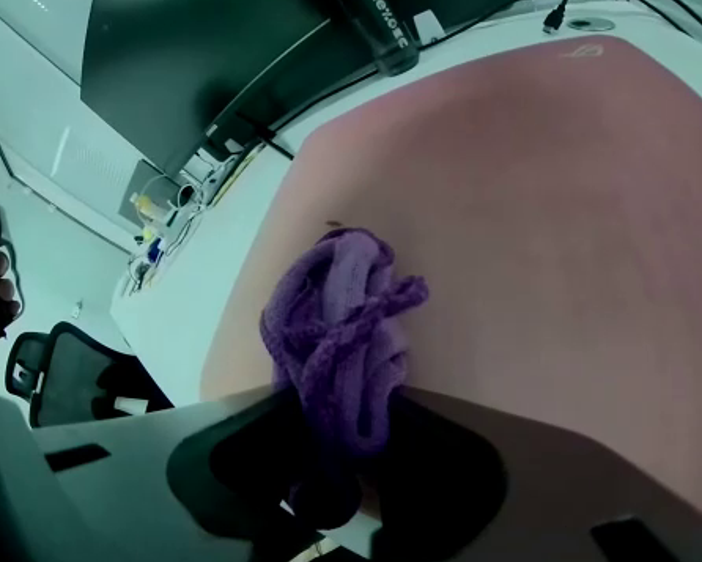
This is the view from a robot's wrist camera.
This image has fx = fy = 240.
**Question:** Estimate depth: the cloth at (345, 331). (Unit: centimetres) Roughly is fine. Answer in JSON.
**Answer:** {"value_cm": 9}

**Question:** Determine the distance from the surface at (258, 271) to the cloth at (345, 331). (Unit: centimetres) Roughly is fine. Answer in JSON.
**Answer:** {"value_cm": 17}

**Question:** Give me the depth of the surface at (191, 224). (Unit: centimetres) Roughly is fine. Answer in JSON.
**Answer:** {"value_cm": 53}

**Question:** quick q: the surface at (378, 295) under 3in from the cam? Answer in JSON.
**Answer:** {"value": false}

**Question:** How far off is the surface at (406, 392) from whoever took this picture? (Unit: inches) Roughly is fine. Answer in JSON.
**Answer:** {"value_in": 3}

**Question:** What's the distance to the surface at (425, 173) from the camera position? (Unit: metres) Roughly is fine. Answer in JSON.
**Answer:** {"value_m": 0.17}

